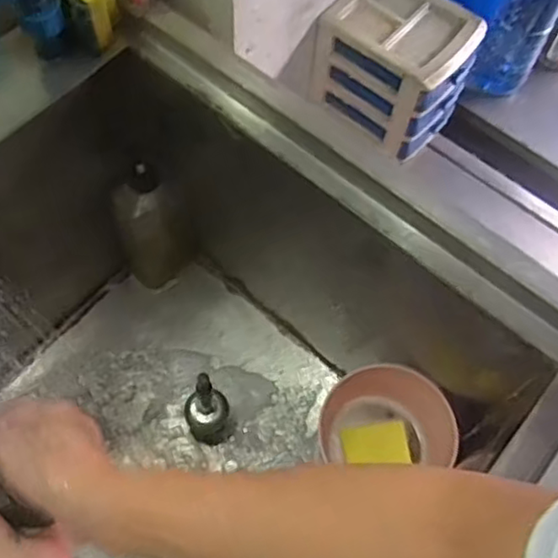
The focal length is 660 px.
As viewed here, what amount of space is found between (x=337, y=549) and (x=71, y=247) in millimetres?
747

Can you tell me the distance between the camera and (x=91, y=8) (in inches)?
24.26

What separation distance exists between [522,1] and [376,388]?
0.516m

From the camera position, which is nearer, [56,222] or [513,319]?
[513,319]

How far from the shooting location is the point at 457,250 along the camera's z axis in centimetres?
56.9

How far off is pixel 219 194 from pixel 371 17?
0.319 meters

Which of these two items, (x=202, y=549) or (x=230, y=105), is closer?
(x=202, y=549)

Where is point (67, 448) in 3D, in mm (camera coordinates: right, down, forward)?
(-127, 102, 401)

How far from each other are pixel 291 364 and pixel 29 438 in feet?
1.835

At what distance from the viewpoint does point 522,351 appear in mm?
560

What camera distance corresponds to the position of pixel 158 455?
2.922 feet

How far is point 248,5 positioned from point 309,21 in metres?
0.139

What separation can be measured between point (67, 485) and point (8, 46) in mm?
463

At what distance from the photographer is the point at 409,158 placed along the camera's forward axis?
903mm

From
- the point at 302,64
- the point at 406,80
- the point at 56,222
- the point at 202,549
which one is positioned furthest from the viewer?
the point at 56,222

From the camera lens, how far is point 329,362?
3.096 ft

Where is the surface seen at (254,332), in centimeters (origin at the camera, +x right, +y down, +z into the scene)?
(-3.4, 7.6, 94.7)

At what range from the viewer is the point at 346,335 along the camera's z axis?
0.975m

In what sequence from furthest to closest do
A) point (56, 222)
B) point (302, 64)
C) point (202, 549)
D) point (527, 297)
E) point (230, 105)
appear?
point (56, 222)
point (302, 64)
point (230, 105)
point (527, 297)
point (202, 549)

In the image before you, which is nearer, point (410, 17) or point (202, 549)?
point (202, 549)

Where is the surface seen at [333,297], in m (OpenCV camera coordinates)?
(0.080, 0.028, 0.969)

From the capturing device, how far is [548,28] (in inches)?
33.47

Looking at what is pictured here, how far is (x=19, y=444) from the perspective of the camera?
1.326ft
